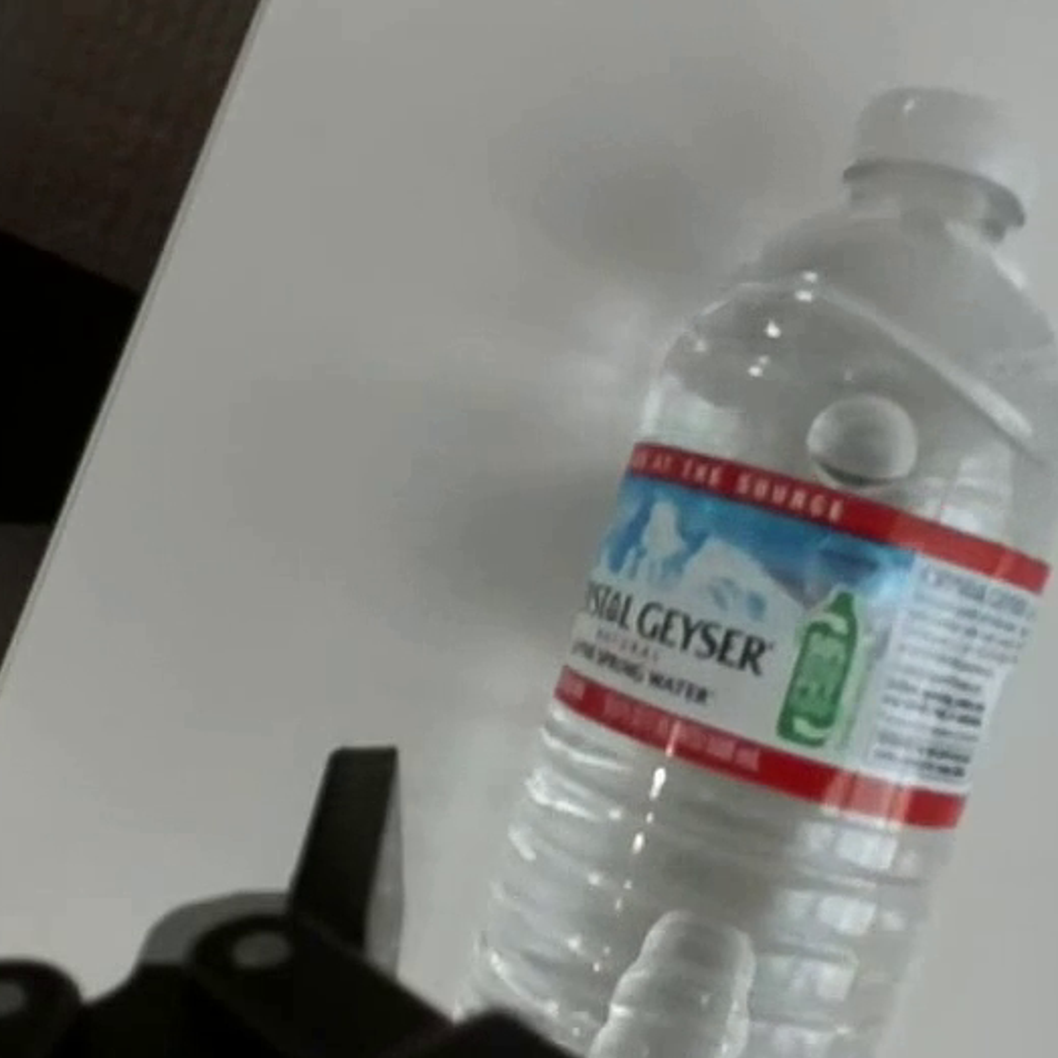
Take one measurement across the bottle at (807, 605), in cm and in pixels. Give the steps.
True span ≈ 6.1 cm
Opposite edges: (606, 537), (1006, 672)
Span in the image = √((1006 − 606)² + (672 − 537)²) = 422 px
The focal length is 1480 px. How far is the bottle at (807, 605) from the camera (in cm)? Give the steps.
Distance = focal length × true span / span in the image = 1480 × 6.1 / 422 = 21.4 cm
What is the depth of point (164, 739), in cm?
27.6
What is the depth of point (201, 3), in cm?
111.3
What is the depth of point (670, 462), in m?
0.21
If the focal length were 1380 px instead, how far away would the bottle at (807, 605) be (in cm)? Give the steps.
Distance = focal length × true span / span in the image = 1380 × 6.1 / 422 = 19.9 cm
